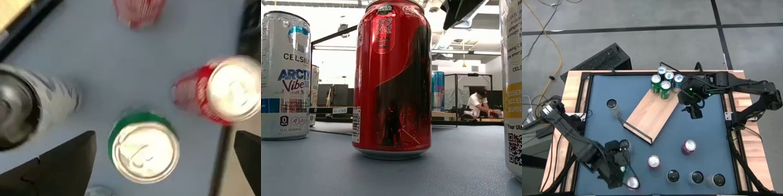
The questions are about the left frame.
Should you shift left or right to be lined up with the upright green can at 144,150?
left
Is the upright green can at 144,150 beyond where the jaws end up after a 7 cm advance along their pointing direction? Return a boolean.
false
